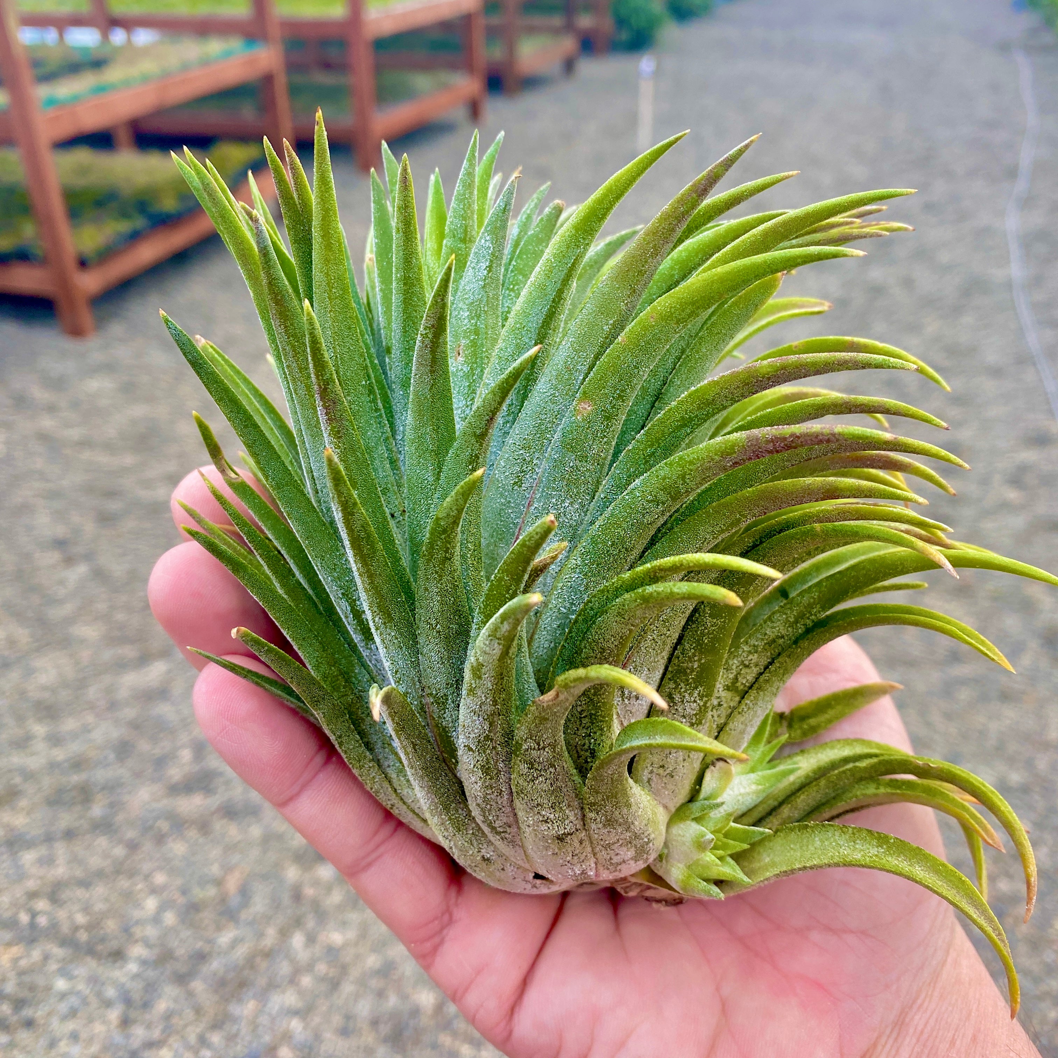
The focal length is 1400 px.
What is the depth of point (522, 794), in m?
0.232
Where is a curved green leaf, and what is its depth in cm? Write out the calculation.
Position in the image: (427, 420)
Edge pixels: (414, 576), (449, 261)
Size in pixels = sqrt((449 - 414)**2 + (576 - 261)**2) = 317 px
True size ~ 5.3 cm
Distance from the camera = focal length * true size / size in pixels = 1400 * 5.3 / 317 = 23.4 cm
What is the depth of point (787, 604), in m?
0.254
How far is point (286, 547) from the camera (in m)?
0.250
